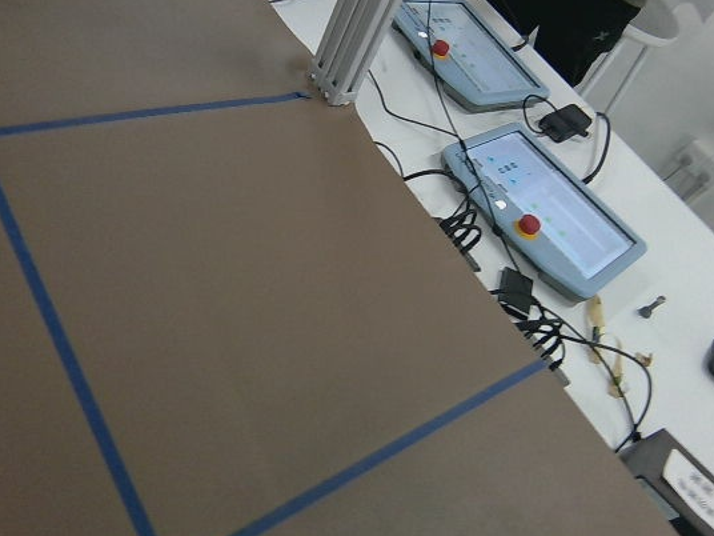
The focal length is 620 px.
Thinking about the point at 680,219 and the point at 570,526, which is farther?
the point at 680,219

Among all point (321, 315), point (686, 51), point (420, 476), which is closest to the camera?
point (420, 476)

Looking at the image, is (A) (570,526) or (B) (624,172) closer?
(A) (570,526)

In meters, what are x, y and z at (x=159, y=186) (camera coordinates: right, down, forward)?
(-0.183, -0.076, 0.569)

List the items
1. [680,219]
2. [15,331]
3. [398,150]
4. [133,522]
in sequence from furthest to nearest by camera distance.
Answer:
[680,219] → [398,150] → [15,331] → [133,522]

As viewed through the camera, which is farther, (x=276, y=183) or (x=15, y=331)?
(x=276, y=183)

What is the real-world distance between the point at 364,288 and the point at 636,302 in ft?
1.695

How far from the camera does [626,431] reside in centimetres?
75.1

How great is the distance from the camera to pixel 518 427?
1.852 feet

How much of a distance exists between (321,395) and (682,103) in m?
2.206

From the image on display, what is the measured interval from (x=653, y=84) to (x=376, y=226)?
6.693 feet

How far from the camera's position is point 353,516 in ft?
1.506

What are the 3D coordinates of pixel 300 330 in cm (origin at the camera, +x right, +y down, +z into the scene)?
(-4.9, 5.4, 53.6)

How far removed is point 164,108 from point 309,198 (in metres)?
0.175

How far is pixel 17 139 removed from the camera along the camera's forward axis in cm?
53.9

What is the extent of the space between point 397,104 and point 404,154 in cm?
11.7

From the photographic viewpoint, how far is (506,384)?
1.934ft

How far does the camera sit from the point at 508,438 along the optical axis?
21.77 inches

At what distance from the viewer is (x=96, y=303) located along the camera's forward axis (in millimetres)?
480

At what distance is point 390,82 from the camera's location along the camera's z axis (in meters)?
1.016

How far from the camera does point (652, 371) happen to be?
83.1 centimetres

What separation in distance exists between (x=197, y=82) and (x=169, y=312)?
0.975ft

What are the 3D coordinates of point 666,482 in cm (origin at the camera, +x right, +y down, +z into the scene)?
(32.1, 22.1, 64.2)
